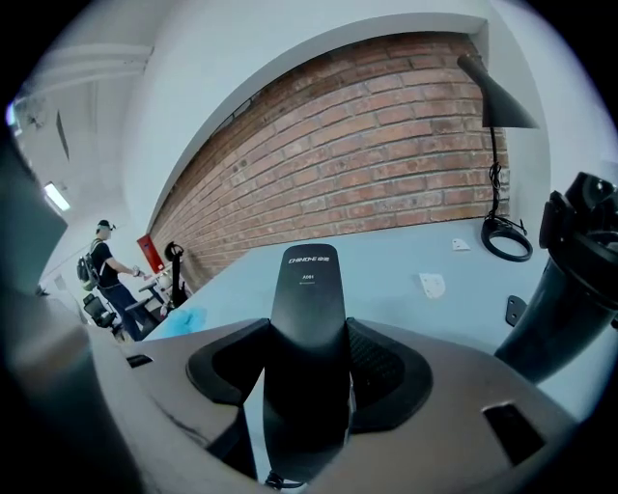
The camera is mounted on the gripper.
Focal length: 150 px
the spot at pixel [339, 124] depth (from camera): 410 millimeters
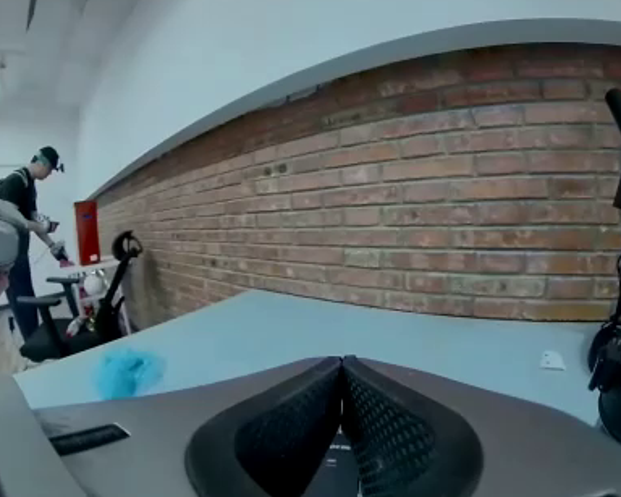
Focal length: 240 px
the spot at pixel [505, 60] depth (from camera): 381 millimeters
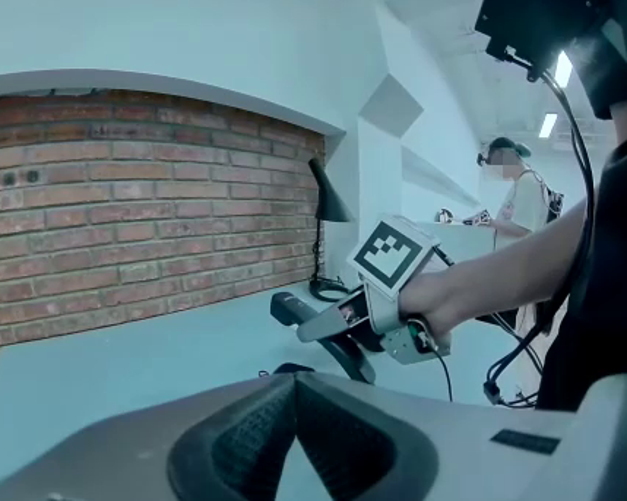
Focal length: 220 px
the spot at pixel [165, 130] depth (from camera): 540 millimeters
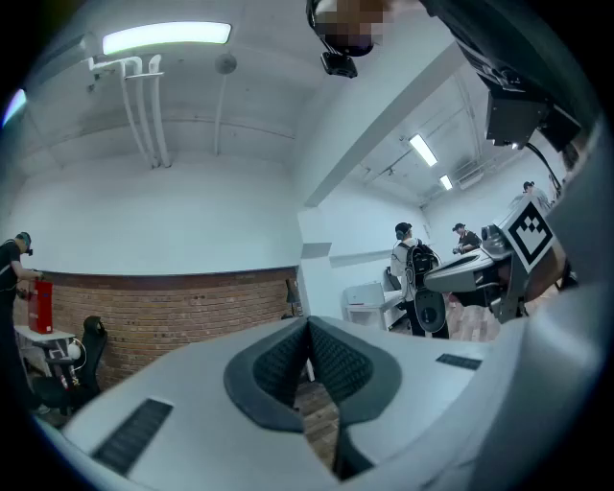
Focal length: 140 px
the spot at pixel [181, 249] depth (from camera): 1172 millimeters
